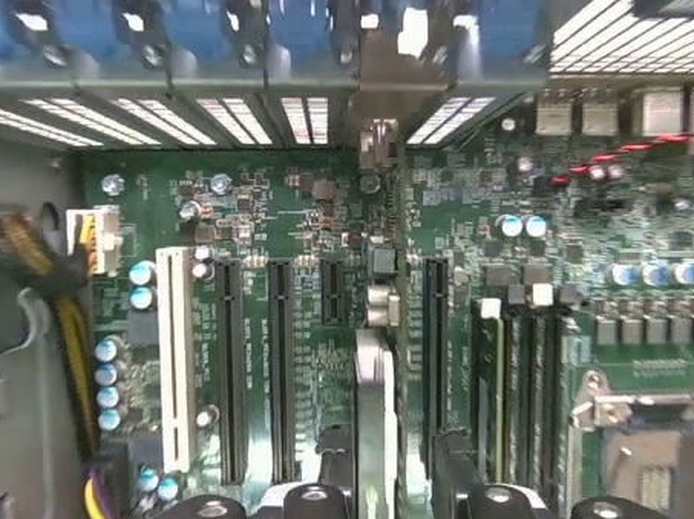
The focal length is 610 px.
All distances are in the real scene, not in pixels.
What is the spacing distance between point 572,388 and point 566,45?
14.0 centimetres

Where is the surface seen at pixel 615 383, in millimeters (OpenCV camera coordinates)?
(112, 52, 247)

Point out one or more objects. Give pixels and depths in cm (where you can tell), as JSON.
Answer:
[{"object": "motherboard", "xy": [316, 218], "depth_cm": 24.1}, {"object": "gpu", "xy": [374, 420]}]

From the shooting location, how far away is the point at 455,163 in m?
0.241

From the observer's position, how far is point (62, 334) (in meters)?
0.223

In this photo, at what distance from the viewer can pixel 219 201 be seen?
239 millimetres

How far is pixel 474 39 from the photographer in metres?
0.130

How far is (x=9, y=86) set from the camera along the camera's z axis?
131 mm

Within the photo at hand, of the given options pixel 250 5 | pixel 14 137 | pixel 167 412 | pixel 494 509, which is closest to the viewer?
pixel 494 509

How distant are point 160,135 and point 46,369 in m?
0.094

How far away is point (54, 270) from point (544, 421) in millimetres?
192

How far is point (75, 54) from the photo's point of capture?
5.02 inches

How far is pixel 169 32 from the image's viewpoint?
4.70 inches

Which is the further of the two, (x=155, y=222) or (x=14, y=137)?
(x=155, y=222)

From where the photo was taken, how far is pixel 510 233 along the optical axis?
0.238 metres

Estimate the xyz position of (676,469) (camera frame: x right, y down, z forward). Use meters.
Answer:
(0.140, 0.089, 0.249)

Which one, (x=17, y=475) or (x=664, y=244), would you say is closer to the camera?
(x=17, y=475)

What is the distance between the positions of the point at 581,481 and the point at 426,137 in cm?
15.8
